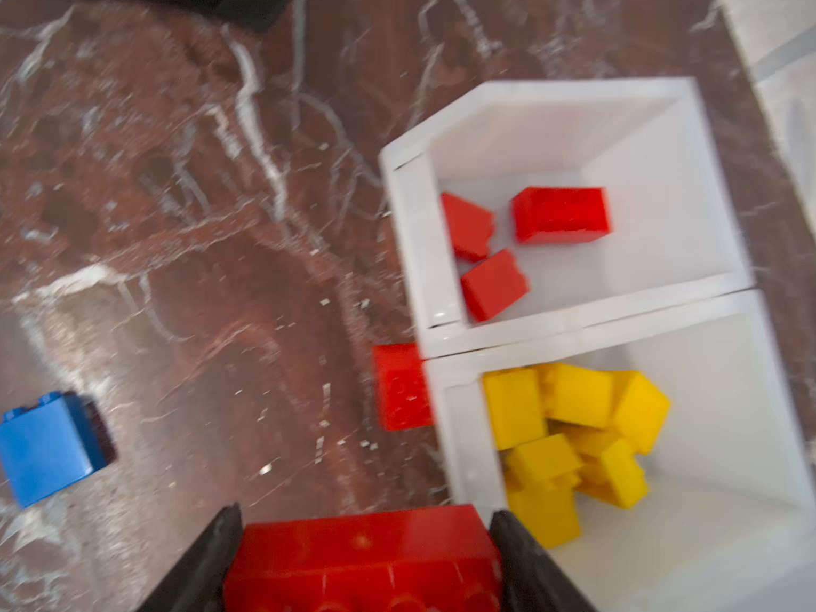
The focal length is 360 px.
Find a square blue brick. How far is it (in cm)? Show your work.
Location: (45, 442)
Edge pixels: (29, 409), (66, 486)
Apparent size = sqrt((66 - 29)^2 + (486 - 409)^2) = 85 px
Physical size: about 3.9 cm
Depth = focal length * physical size / apparent size = 360 * 3.9 / 85 = 16.5 cm
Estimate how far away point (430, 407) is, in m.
0.208
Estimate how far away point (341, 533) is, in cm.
8.2
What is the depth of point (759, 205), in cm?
33.0
